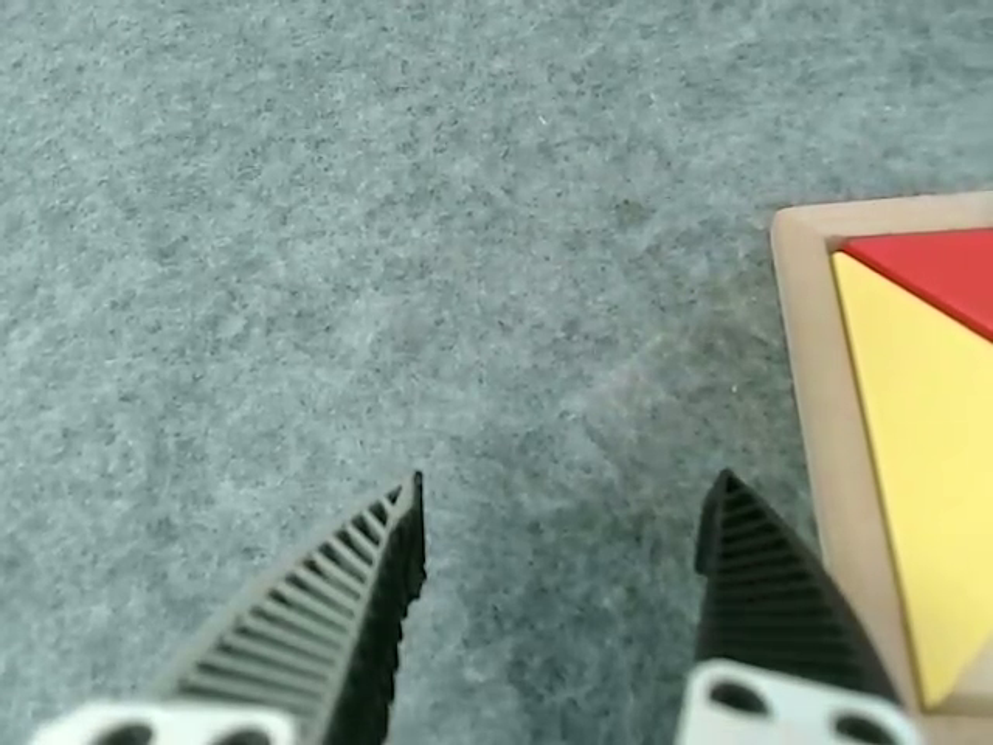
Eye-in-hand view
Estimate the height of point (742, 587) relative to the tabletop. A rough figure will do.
approximately 6 centimetres
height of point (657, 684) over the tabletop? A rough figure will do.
approximately 0 centimetres
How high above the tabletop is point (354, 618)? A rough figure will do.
approximately 7 centimetres
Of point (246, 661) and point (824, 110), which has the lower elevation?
point (824, 110)
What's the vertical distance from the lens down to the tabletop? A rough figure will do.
approximately 15 centimetres
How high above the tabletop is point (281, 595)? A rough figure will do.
approximately 6 centimetres
